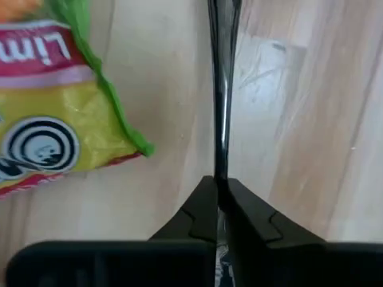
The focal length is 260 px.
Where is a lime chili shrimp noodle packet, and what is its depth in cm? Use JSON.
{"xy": [14, 119], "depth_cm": 8.4}
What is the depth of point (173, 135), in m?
0.120
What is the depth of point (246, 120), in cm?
12.2
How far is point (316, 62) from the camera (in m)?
0.120
